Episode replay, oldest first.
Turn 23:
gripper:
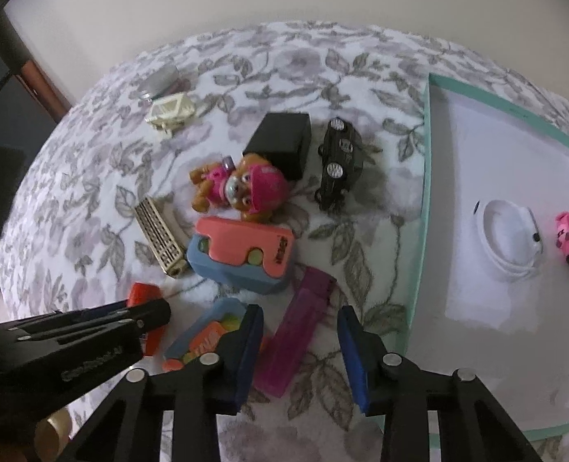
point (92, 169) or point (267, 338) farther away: point (92, 169)
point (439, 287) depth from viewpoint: 132 millimetres
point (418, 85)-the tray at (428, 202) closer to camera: the tray at (428, 202)
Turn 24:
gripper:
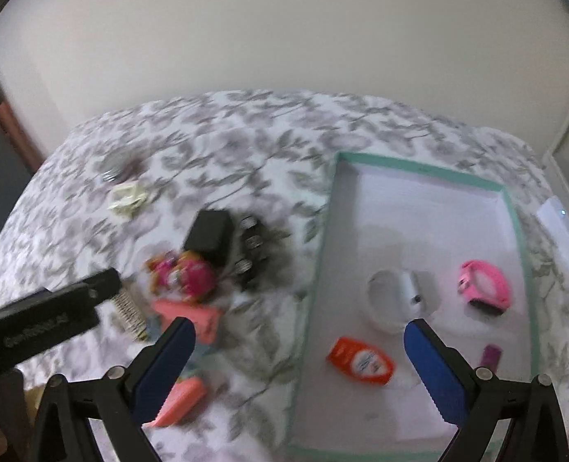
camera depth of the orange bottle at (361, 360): 160 millimetres
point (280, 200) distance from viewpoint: 279 millimetres
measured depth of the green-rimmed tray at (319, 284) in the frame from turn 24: 218 millimetres
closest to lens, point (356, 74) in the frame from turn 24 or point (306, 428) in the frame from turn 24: point (306, 428) in the frame from turn 24
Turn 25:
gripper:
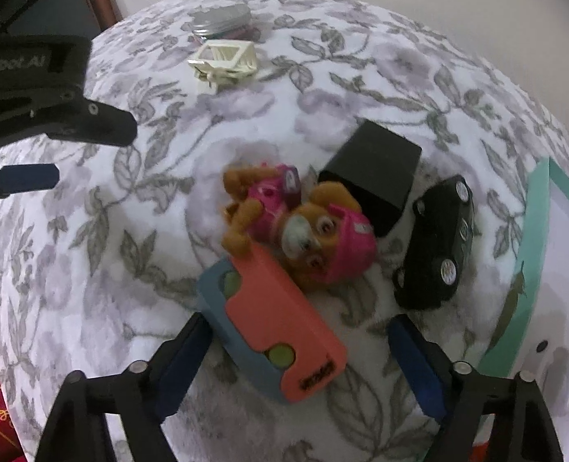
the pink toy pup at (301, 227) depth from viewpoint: 95 millimetres
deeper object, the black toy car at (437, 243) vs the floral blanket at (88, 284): the floral blanket
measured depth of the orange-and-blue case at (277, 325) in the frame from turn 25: 91 millimetres
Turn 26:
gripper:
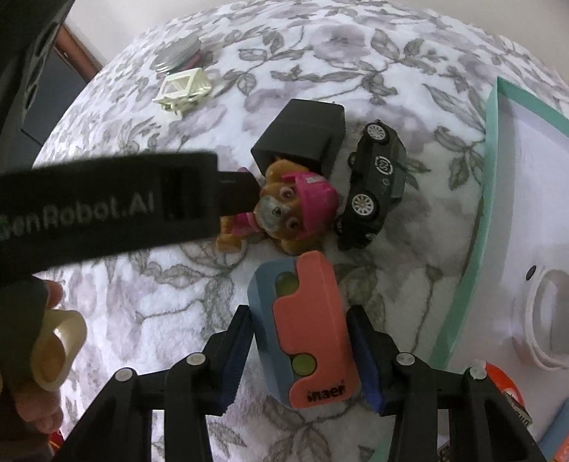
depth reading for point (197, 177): 52 millimetres
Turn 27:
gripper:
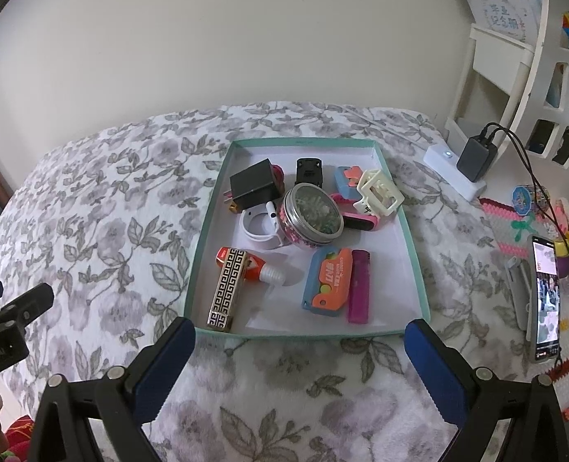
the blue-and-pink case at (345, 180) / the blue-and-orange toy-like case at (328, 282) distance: 135 millimetres
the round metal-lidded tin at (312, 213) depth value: 257 millimetres
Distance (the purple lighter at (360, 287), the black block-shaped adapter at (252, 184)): 156 millimetres
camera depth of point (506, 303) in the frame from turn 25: 103 millimetres
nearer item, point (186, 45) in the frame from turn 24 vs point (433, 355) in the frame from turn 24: point (433, 355) in the frame from turn 24
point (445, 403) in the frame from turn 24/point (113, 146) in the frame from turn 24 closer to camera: point (445, 403) in the frame from turn 24
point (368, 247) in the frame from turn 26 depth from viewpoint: 128 millimetres
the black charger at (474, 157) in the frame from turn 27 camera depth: 284 millimetres
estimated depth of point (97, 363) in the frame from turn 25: 105 millimetres
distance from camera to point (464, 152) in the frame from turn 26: 131 millimetres
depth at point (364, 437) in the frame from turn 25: 87 millimetres
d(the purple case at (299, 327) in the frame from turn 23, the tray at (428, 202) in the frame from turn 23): 104 millimetres
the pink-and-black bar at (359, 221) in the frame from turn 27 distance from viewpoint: 279 millimetres
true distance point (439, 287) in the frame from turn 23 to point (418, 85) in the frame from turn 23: 221 millimetres
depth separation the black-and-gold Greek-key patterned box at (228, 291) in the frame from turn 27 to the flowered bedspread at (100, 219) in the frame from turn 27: 112 millimetres
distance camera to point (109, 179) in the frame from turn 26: 41 millimetres
